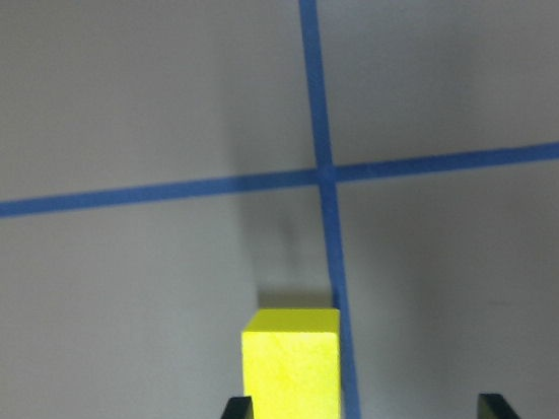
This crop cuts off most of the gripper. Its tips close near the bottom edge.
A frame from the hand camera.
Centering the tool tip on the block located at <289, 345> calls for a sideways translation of 3.2 centimetres left.
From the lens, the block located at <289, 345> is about 23.8 centimetres away.
